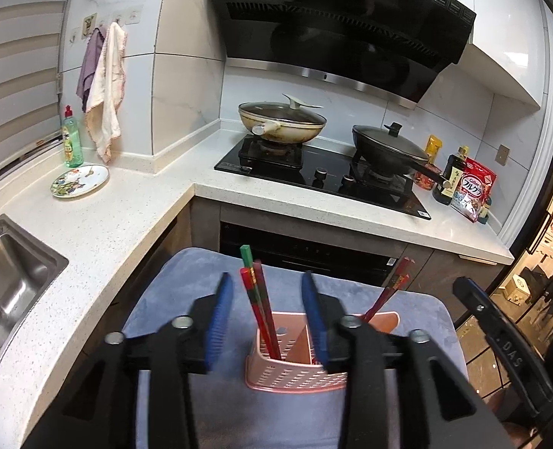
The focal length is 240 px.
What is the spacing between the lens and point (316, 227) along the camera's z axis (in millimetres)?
666

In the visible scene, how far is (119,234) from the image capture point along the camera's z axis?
405mm

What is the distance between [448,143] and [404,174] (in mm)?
554

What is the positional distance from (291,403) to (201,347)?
1.034 ft

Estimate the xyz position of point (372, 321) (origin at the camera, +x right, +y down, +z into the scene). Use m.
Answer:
(0.127, 0.130, 0.274)

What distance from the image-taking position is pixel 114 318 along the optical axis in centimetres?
33.8

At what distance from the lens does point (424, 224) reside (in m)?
0.670

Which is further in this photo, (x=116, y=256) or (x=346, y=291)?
(x=346, y=291)

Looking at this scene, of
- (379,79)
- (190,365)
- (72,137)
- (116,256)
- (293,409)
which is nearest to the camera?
(190,365)

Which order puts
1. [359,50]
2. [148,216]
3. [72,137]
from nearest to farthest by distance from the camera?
[148,216] → [72,137] → [359,50]

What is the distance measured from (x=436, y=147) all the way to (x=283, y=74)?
2.759ft

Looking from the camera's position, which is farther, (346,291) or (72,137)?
(72,137)

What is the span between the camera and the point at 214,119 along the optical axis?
1.007 meters

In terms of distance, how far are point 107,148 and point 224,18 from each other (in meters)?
0.662

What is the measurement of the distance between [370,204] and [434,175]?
23.0 cm

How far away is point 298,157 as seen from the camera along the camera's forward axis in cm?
87.8

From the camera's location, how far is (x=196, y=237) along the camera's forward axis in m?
0.756

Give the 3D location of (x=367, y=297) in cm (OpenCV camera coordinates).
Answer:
(20.4, 16.3, 47.6)

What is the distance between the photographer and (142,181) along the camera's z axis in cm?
58.1

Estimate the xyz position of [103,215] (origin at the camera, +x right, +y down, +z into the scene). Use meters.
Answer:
(-0.398, -0.017, 0.435)

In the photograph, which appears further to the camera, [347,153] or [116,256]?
[347,153]

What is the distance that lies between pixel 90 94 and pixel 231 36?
2.010 ft

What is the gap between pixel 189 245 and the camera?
29.09 inches
